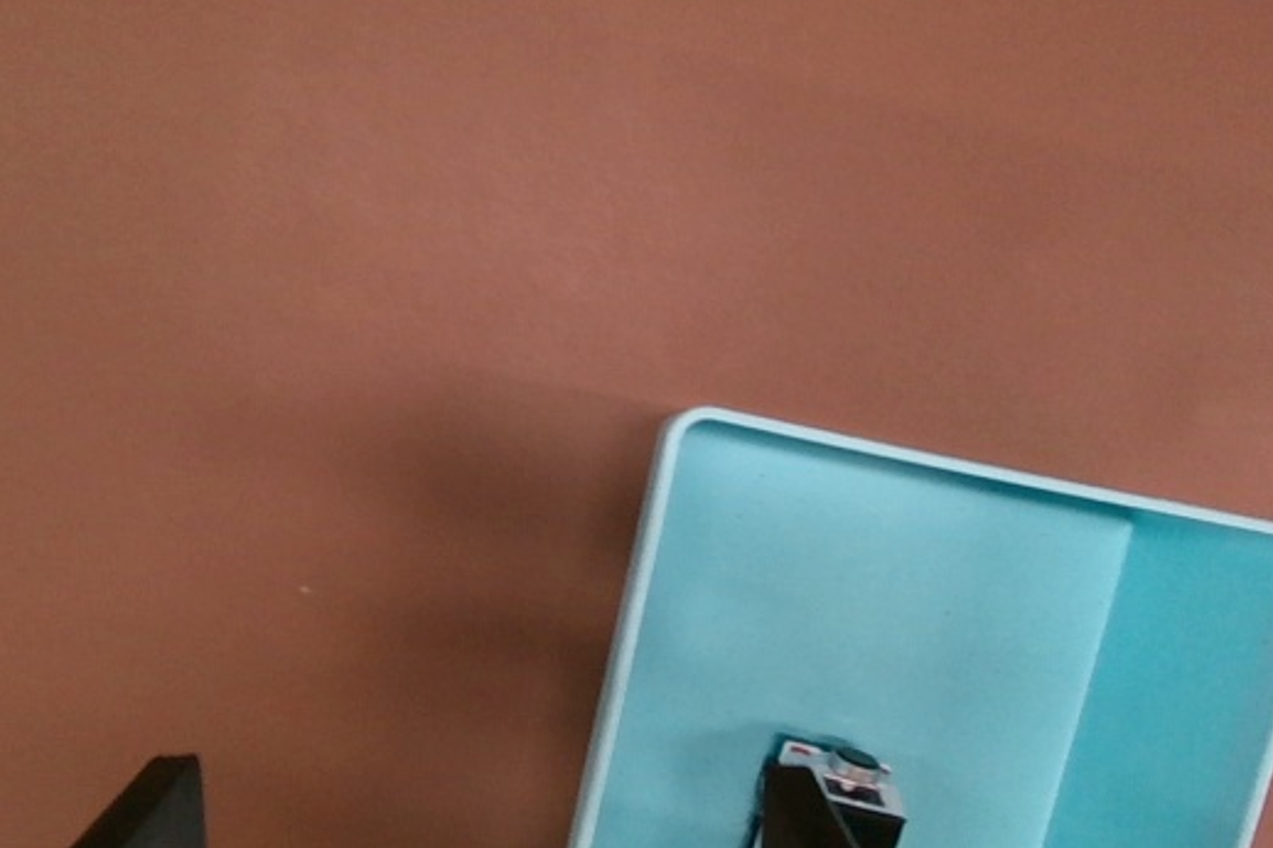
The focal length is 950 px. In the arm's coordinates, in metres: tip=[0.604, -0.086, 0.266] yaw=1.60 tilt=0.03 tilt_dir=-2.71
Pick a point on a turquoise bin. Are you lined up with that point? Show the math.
Turquoise bin: at (1070, 659)
Where the gripper would land: (530, 520)
Gap right in the image ≈ 0.249 m
Gap up in the image ≈ -0.069 m
Image right, in the arm's axes = (cos(yaw), sin(yaw)) = (cos(1.60), sin(1.60)) = (-0.029, 1.000)
Image up, in the arm's axes = (-sin(yaw), cos(yaw)) = (-1.000, -0.029)
Move = gap right · image right + gap up · image up = 0.249 · (-0.029, 1.000) + (-0.069) · (-1.000, -0.029) = (0.062, 0.251) m
New position = tip + move = (0.604, -0.086) + (0.062, 0.251) = (0.666, 0.165) m
Length of the move = √(0.062² + 0.251²) = 0.259 m
Lined up (within 0.02 m)? 0.259 ≥ 0.02, so no
